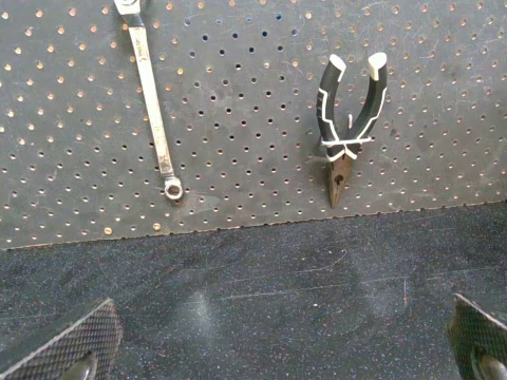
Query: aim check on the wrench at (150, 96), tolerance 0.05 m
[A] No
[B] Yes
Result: [A]
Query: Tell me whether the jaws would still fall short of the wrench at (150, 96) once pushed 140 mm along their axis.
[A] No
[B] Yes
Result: [B]
